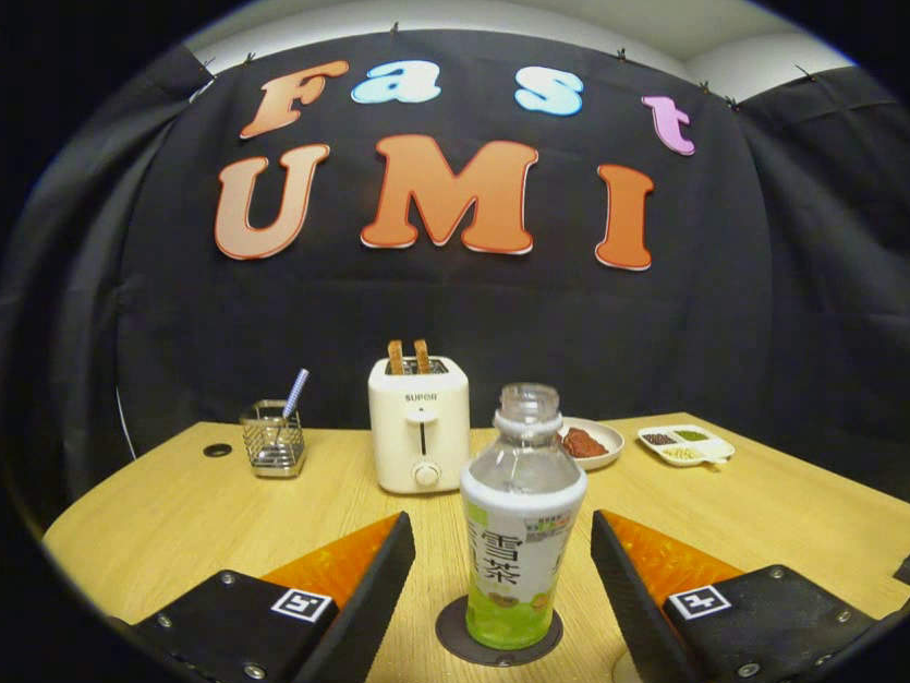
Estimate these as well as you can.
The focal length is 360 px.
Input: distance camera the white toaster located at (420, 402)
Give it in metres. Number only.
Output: 0.37
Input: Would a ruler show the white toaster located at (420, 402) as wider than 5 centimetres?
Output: yes
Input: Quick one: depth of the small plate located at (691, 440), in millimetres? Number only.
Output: 524
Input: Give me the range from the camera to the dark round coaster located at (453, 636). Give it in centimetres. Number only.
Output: 16
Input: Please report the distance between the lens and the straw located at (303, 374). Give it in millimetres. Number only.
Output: 462
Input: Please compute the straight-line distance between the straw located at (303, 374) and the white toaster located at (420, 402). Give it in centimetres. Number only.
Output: 22
